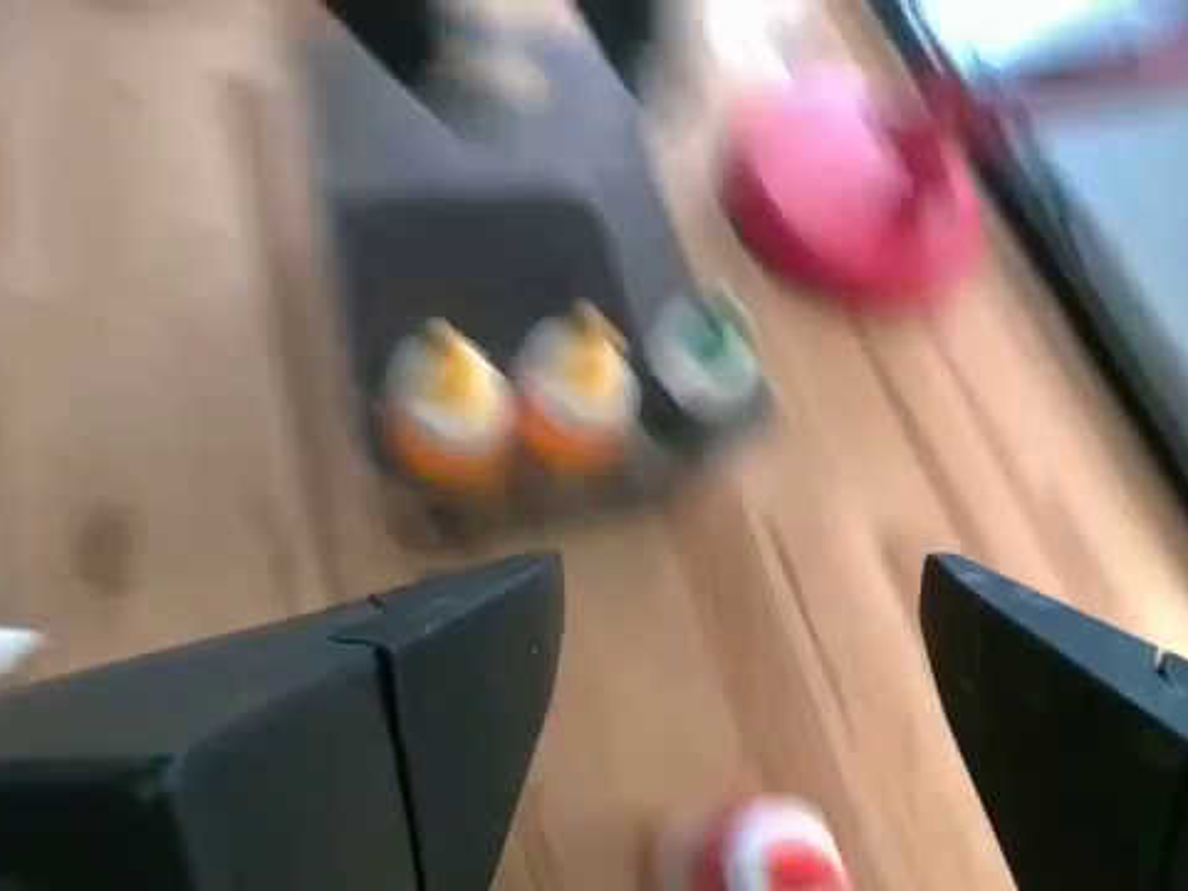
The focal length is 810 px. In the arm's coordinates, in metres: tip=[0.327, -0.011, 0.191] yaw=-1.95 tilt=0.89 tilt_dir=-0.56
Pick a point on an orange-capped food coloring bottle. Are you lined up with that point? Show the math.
Orange-capped food coloring bottle: at (572, 370)
Spot straight below the gripper: (581, 773)
Error right in the picture ≈ -0.021 m
Error up in the picture ≈ 0.099 m
Picture right, in the arm's axes = (cos(yaw), sin(yaw)) = (cos(-1.95), sin(-1.95)) = (-0.370, -0.929)
Picture up, in the arm's axes = (-sin(yaw), cos(yaw)) = (0.929, -0.370)
Move = error right * picture right + error up * picture up = -0.021 * (-0.370, -0.929) + 0.099 * (0.929, -0.370) = (0.100, -0.017) m
New position = tip + move = (0.327, -0.011) + (0.100, -0.017) = (0.427, -0.028) m
Length of the move = sqrt(0.100^2 + (-0.017)^2) = 0.101 m
Lined up (within 0.02 m)? 0.101 >= 0.02, so no
